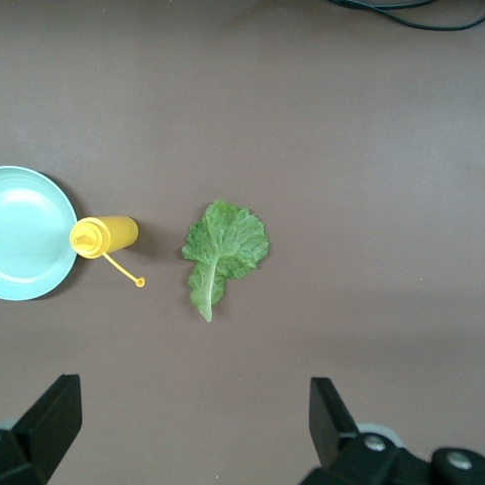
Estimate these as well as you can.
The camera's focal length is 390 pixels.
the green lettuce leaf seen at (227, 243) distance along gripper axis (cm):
41.2
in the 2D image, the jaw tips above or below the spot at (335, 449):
above
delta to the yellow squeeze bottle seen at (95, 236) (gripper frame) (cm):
left by 13.2; up by 3.6; forward by 28.2
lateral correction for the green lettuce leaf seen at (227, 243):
right
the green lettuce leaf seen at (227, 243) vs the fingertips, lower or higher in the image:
higher
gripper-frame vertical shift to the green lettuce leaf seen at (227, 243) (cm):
up by 1.4
